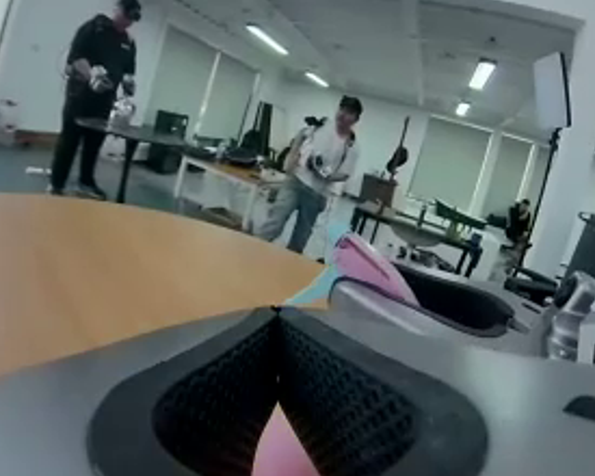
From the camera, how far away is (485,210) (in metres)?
4.944

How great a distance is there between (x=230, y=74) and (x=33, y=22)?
10.407ft

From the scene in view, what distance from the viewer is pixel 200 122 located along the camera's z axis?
4.986 meters

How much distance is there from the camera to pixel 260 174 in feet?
9.967

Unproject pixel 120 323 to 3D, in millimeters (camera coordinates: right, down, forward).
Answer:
(-188, 100, 336)

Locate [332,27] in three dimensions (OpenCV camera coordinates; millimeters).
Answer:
(439, -2400, 3232)

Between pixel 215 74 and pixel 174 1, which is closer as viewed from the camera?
pixel 174 1

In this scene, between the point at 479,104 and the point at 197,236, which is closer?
the point at 197,236

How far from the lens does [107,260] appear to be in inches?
16.62

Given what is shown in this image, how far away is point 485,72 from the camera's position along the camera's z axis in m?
2.683

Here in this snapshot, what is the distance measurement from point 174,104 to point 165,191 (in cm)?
192.3

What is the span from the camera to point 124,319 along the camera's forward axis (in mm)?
345

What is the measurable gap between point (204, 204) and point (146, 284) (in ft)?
10.199

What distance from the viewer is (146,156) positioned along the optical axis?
4.306m

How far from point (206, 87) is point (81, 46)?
10.855 ft

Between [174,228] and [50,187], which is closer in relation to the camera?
[174,228]

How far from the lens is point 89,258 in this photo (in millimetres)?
409
